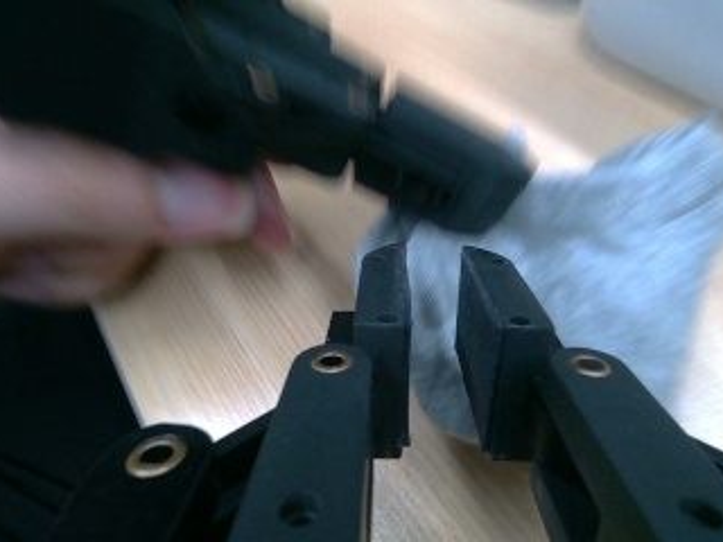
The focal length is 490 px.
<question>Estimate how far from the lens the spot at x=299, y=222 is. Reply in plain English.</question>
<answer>Around 17.1 cm.</answer>
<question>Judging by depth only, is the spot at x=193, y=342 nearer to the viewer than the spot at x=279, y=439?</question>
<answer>No</answer>
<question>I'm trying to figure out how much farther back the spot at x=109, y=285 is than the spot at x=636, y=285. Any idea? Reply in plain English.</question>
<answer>The gap is 4.0 cm.</answer>
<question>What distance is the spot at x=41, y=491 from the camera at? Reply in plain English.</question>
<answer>About 18.0 cm from the camera.</answer>
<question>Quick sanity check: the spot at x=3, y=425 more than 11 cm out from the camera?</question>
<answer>Yes</answer>
